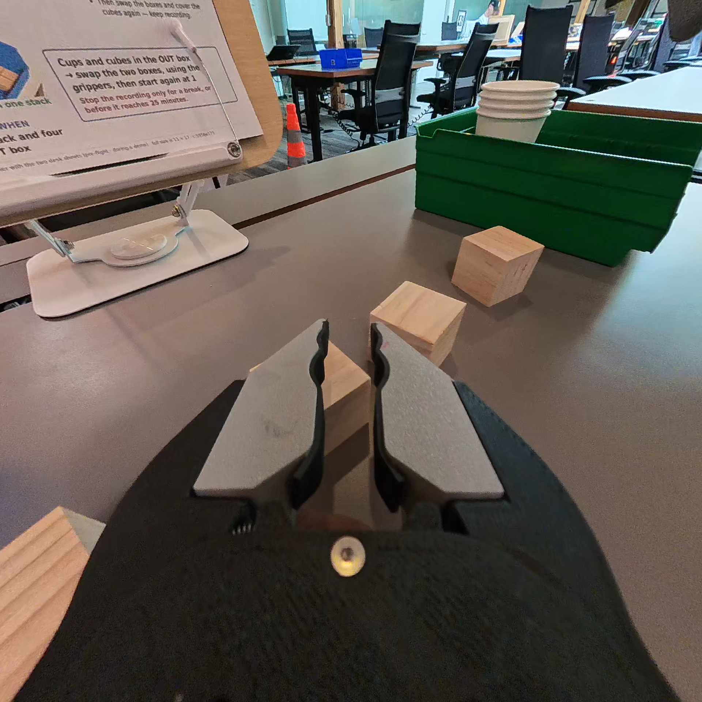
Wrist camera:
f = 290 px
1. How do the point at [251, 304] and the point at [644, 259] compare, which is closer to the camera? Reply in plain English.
Of the point at [251, 304] and the point at [644, 259], the lower depth value goes to the point at [251, 304].
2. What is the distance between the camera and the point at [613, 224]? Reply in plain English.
The point at [613, 224] is at a depth of 11.9 inches.
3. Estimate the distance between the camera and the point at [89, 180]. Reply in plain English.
The point at [89, 180] has a depth from the camera of 8.5 inches.
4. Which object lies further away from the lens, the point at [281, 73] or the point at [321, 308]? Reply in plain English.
In this photo, of the point at [281, 73] and the point at [321, 308], the more distant one is the point at [281, 73].
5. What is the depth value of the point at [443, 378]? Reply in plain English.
Along the camera's viewing axis, the point at [443, 378] is 3.8 inches out.
